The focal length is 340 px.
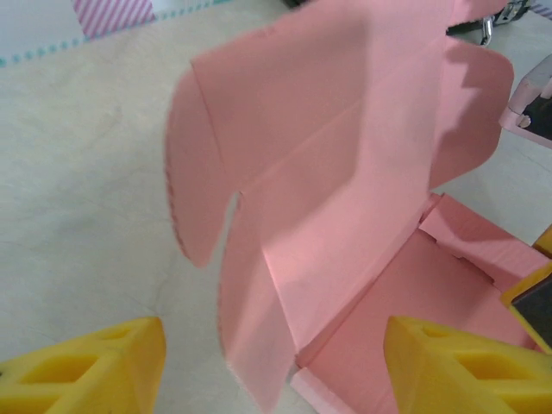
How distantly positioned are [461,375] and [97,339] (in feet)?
0.25

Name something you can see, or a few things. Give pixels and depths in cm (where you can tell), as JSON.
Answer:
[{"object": "paper box", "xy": [345, 172]}, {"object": "tabletop", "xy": [78, 215], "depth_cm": 24.3}]

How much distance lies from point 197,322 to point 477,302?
18.5cm

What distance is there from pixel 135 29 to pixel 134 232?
0.895 feet

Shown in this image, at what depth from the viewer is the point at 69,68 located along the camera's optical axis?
0.34 metres

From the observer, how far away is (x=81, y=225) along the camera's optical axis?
0.24 m

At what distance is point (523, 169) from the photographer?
0.992 feet

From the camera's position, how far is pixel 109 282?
0.22 metres

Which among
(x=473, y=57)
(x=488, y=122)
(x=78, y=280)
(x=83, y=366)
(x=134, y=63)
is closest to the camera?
(x=83, y=366)

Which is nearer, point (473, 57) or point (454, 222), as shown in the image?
point (473, 57)

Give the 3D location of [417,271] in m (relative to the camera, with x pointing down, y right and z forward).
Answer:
(0.044, 0.103, 0.236)

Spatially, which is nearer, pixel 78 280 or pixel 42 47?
pixel 78 280

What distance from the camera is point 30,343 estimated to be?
193 mm

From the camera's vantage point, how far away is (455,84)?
17.0cm

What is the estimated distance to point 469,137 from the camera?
0.649 feet

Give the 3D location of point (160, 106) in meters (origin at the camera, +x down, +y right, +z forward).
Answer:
(-0.095, -0.103, 0.315)

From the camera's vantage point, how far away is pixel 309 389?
0.579ft
